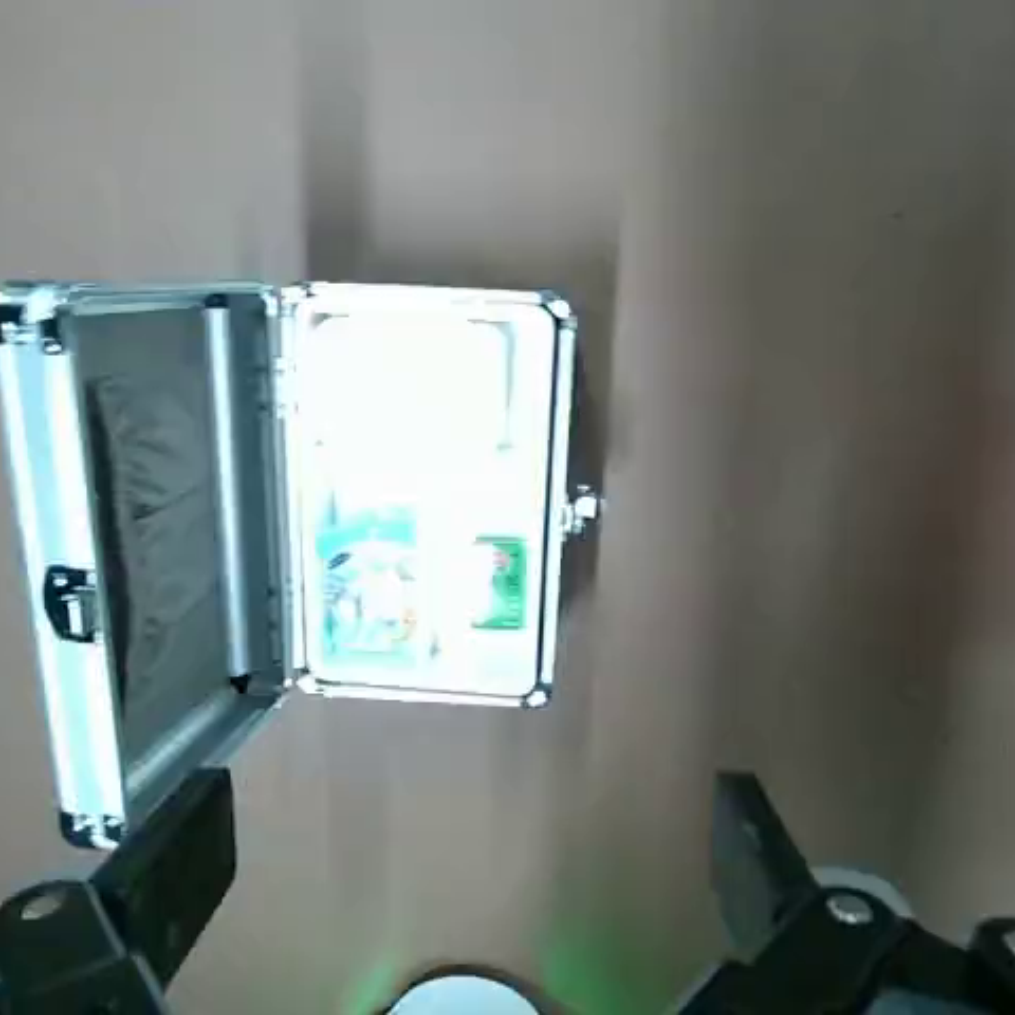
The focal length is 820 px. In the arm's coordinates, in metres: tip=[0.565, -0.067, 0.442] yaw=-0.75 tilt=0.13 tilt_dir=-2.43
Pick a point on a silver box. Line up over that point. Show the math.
Silver box: at (328, 531)
Spot straight below the gripper: (525, 460)
Error right in the picture ≈ -0.122 m
Error up in the picture ≈ -0.048 m
Picture right, in the arm's axes = (cos(yaw), sin(yaw)) = (cos(-0.75), sin(-0.75)) = (0.732, -0.682)
Picture up, in the arm's axes = (-sin(yaw), cos(yaw)) = (0.682, 0.732)
Move = error right · picture right + error up · picture up = -0.122 · (0.732, -0.682) + (-0.048) · (0.682, 0.732) = (-0.122, 0.048) m
Goal = tip + move = (0.565, -0.067) + (-0.122, 0.048) = (0.443, -0.019) m
Distance to move = √((-0.122)² + 0.048²) = 0.131 m
Lined up to begin with (within 0.02 m)? 0.131 ≥ 0.02, so no
